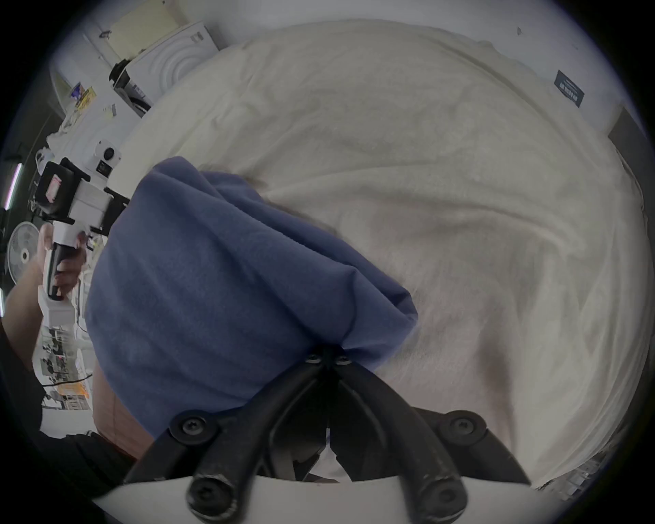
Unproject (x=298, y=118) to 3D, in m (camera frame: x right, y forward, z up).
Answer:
(-0.025, 0.138, 0.125)

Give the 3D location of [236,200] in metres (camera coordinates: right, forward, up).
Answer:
(-0.063, 0.120, 0.043)

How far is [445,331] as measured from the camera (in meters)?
0.089

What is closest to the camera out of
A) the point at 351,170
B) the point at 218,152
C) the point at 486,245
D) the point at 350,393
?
the point at 350,393

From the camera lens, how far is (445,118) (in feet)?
0.371

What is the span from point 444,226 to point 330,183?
0.073m

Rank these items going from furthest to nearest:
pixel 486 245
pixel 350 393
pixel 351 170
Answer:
pixel 351 170, pixel 486 245, pixel 350 393

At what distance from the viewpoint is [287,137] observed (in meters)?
0.134

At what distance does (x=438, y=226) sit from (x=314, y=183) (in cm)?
8.0

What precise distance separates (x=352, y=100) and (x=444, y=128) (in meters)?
0.083

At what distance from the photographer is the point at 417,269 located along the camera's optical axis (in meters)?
0.095

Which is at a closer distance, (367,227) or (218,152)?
(367,227)

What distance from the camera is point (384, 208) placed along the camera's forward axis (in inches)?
4.13

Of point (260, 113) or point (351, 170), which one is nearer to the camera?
point (351, 170)

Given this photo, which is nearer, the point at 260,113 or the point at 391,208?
the point at 391,208

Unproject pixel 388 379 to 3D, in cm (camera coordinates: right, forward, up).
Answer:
(3.5, 9.4, -6.7)

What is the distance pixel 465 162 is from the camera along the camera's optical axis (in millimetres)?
102

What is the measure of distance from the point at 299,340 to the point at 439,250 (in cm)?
9.4

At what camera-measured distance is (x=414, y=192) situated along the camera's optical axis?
0.103m

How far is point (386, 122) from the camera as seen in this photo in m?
0.120

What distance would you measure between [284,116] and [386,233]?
14.3 cm

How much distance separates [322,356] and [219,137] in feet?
0.720

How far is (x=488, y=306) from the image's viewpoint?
0.271 ft
